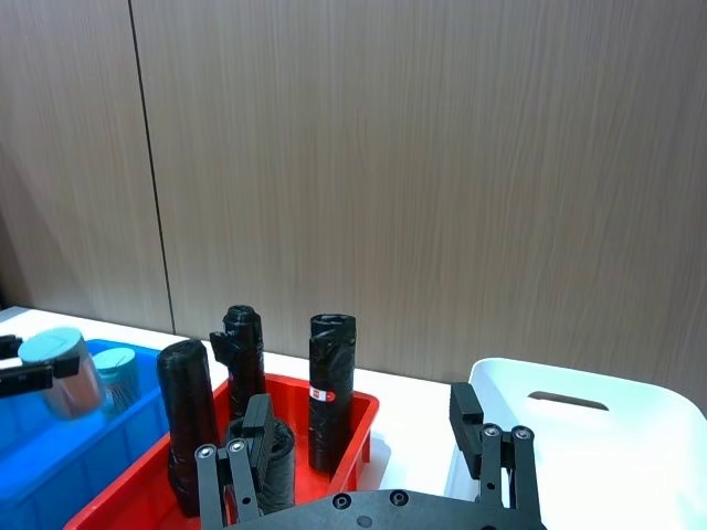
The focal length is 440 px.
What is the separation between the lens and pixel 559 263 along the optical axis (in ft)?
1.746

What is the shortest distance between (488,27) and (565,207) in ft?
0.730

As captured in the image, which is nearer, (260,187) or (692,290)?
(692,290)

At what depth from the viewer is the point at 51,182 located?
2.408 feet

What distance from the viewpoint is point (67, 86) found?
0.665 metres

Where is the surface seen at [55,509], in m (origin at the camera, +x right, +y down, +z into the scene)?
(-0.251, 0.208, 0.367)

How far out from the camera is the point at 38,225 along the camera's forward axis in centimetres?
77.3

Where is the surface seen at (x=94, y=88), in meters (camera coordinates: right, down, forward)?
(-0.390, -0.268, 0.654)

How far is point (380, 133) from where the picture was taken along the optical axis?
551 mm

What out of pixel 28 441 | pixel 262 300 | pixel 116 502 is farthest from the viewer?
pixel 262 300

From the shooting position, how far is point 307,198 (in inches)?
23.91

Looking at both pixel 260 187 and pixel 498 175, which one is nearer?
pixel 498 175

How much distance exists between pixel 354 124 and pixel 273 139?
0.117m

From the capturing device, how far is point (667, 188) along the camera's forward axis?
0.474 metres

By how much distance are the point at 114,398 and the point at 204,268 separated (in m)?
0.247

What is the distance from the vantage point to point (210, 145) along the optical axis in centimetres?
62.8

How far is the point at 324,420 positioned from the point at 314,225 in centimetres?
27.9

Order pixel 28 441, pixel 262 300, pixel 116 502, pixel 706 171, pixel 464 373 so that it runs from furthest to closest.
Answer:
1. pixel 262 300
2. pixel 464 373
3. pixel 28 441
4. pixel 706 171
5. pixel 116 502

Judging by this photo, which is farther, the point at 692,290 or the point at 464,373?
the point at 464,373

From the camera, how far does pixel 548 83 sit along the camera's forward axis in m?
0.479

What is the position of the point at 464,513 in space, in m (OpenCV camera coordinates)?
(0.026, 0.058, 0.101)

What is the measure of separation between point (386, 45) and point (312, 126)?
5.32 inches

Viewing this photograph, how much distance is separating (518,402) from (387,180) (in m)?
0.307
